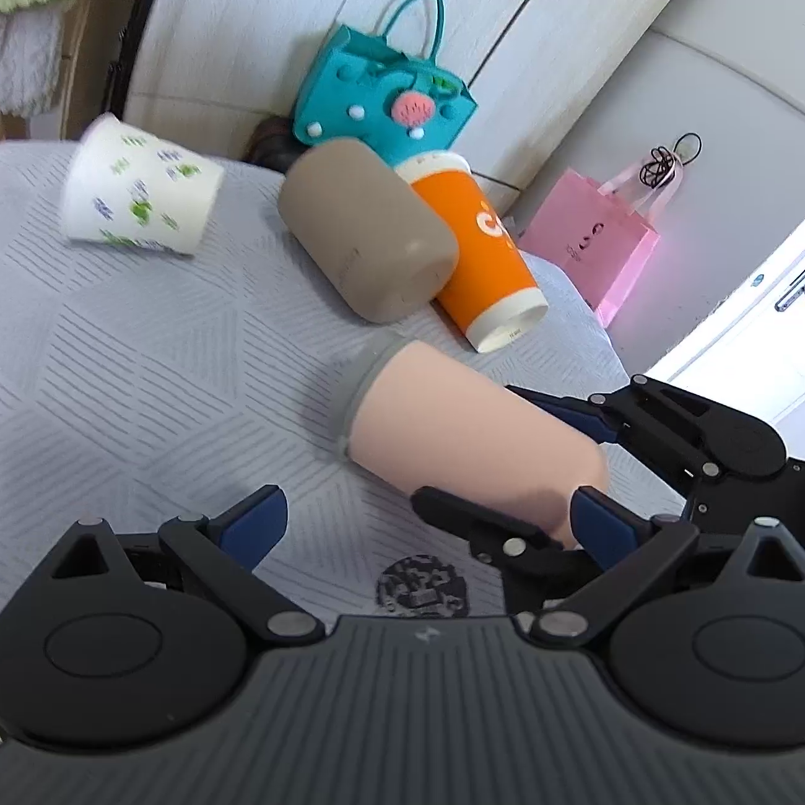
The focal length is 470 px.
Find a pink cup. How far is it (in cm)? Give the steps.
Location: (469, 439)
Endpoints: (455, 494), (513, 394)
Span in pixels = √((513 − 455)² + (494 − 394)²) = 116 px
True span ≈ 4.6 cm
Depth = focal length × true span / span in pixels = 470 × 4.6 / 116 = 18.6 cm
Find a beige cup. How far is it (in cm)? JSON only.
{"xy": [369, 228], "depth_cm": 23.6}
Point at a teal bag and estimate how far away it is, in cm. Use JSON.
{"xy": [381, 100], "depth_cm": 66.6}
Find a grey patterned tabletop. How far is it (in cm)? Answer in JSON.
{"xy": [108, 384], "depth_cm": 16.8}
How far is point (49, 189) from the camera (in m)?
0.200
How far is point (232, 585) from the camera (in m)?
0.068
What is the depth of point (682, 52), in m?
0.770
